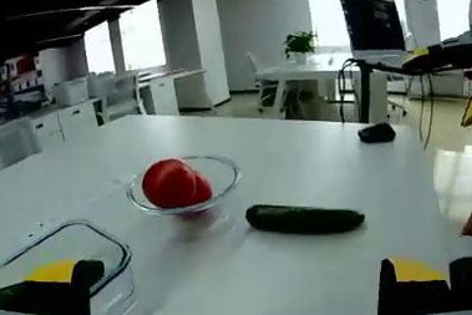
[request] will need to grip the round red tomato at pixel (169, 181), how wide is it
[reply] 6.7 centimeters
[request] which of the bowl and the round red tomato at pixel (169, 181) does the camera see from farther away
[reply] the bowl
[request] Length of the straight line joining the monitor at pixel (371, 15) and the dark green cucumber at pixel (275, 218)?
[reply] 78.3 centimeters
